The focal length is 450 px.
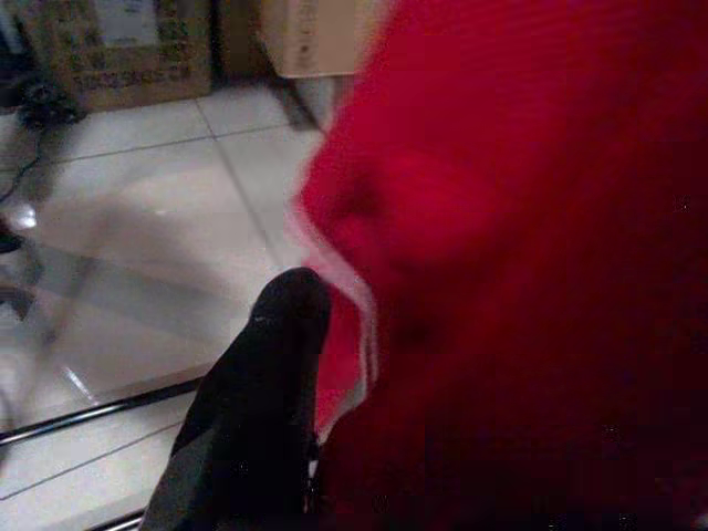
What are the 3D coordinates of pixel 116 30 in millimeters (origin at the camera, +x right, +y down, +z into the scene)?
(-456, -445, 856)

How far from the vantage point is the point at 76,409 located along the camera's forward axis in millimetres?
627

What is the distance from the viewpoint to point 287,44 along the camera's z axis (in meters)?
0.805

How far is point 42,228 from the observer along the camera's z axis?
78.3 cm

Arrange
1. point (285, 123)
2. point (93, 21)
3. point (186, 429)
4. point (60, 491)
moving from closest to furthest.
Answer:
point (186, 429) → point (60, 491) → point (93, 21) → point (285, 123)

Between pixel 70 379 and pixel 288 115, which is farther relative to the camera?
pixel 288 115

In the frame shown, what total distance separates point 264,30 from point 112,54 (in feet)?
0.995

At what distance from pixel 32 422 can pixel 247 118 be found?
2.341ft

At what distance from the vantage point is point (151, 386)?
2.183ft

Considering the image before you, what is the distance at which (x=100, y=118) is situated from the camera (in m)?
0.937

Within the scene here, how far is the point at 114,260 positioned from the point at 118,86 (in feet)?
1.334

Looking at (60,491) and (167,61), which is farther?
(167,61)

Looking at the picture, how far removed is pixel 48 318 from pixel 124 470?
27.4 centimetres

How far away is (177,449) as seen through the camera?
63 mm

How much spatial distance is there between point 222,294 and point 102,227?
0.254 metres

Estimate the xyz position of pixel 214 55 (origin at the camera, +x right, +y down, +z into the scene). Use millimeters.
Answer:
(-315, -461, 995)

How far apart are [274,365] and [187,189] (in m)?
0.894

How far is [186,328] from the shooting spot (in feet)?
2.411

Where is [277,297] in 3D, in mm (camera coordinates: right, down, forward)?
(-15, 6, 87)

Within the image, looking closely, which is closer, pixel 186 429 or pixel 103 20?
pixel 186 429

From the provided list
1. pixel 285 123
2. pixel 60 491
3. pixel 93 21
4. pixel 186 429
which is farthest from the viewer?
pixel 285 123

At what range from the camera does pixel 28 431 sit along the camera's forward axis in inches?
23.44

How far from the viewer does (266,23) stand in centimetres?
91.6
